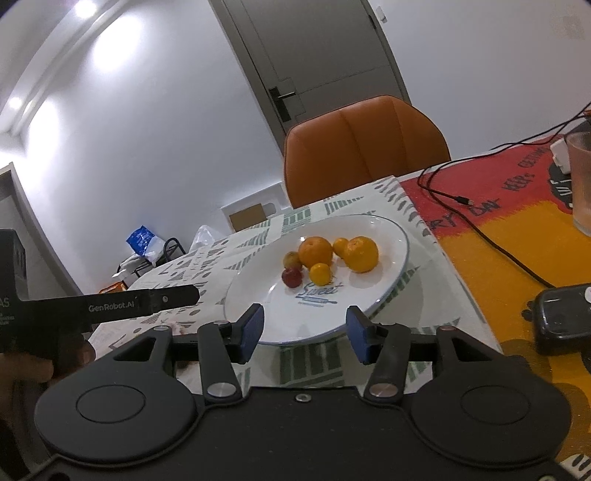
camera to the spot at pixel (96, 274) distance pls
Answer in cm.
215.7cm.

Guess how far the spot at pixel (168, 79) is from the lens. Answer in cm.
142.4cm.

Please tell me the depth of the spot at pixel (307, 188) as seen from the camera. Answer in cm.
71.9cm.

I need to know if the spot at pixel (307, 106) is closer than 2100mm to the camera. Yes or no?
Yes.

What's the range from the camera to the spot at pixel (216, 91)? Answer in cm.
147.9cm.

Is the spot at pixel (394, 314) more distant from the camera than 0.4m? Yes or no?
No.

